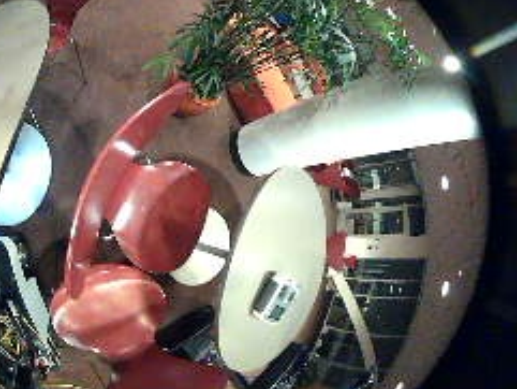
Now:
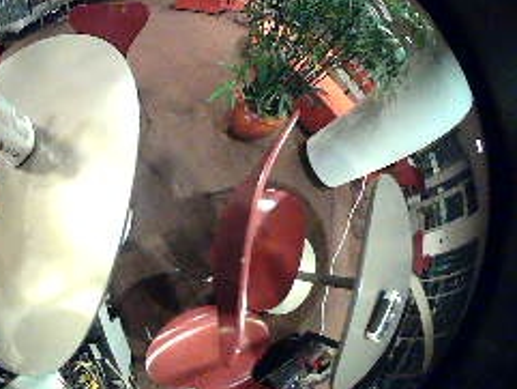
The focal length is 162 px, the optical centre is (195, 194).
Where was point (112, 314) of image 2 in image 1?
[28, 275]
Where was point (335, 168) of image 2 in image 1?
[261, 158]
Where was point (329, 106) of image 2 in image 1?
[268, 99]
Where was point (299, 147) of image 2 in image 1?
[231, 133]
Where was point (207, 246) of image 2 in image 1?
hidden
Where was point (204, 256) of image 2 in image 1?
hidden
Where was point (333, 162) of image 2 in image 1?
[260, 152]
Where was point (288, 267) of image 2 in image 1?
[185, 235]
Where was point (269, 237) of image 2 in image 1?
[169, 203]
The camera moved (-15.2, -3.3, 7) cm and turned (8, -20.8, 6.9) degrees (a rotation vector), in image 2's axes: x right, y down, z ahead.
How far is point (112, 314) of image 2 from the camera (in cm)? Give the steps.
In image 1: (28, 275)
Lens distortion: too large to triangulate
Depth by eye ≈ 71.2 cm
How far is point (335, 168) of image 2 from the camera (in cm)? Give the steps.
In image 1: (261, 158)
Lens distortion: too large to triangulate
Depth by eye ≈ 107.6 cm
